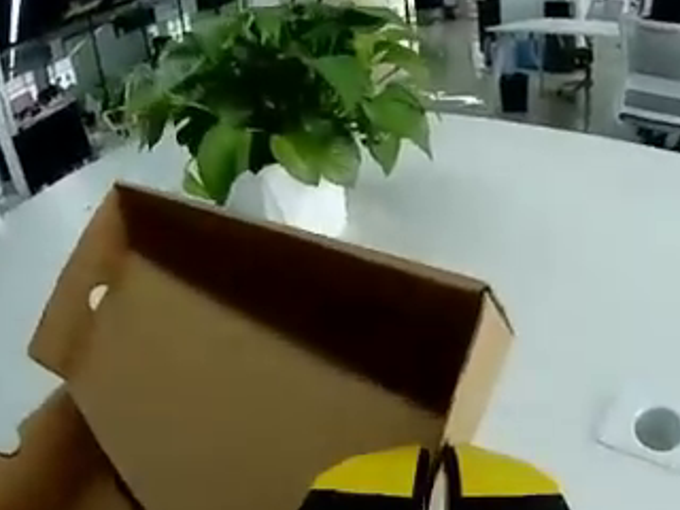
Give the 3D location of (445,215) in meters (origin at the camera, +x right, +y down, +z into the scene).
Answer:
(0.137, -0.051, 0.575)

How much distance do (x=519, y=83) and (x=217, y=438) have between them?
397.2cm

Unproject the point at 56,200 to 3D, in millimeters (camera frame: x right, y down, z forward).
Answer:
(-811, -138, 1077)

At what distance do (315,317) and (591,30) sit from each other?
327.3 cm

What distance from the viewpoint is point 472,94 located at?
13.989 feet

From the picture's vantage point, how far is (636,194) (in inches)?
20.66

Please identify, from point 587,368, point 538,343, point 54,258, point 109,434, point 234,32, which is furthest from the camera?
point 54,258

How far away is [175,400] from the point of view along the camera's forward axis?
0.210m

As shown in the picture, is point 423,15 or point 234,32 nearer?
point 234,32

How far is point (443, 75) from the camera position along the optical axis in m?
4.783

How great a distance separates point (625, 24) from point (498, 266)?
2013 mm

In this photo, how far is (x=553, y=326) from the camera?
1.209 ft

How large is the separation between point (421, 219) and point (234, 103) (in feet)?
0.931

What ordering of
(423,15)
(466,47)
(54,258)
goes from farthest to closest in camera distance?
(423,15) → (466,47) → (54,258)

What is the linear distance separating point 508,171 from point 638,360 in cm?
41.8

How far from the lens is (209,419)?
0.193m

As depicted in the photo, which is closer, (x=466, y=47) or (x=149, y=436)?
(x=149, y=436)

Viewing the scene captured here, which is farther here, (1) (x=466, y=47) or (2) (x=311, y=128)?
(1) (x=466, y=47)

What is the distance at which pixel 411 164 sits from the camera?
746 mm

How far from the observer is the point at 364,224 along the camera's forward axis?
1.968 feet

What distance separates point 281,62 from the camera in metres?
0.424

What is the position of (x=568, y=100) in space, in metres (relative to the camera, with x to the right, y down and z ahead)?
(2.035, -1.423, 3.532)

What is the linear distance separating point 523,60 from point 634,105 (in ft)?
7.958
